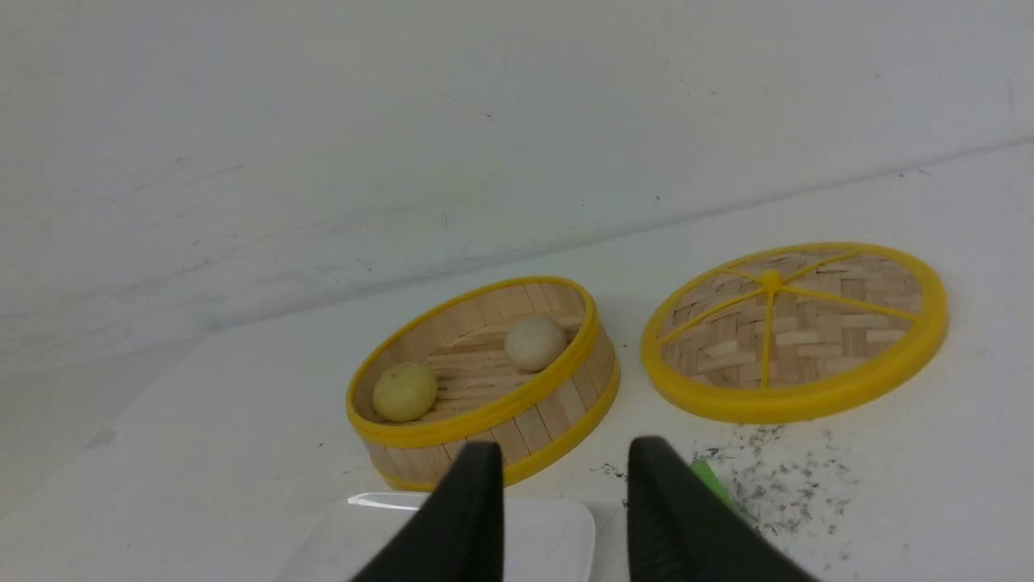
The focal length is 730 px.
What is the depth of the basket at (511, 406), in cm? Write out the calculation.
Actual size ~ 20.2 cm
Edge pixels: (367, 449), (603, 330)
Size in the image = sqrt((603 - 367)**2 + (449 - 330)**2) = 264 px
Depth = focal length * actual size / size in the image = 730 * 20.2 / 264 = 55.9 cm
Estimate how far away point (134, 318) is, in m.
1.18
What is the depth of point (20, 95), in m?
1.00
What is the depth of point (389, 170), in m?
0.90
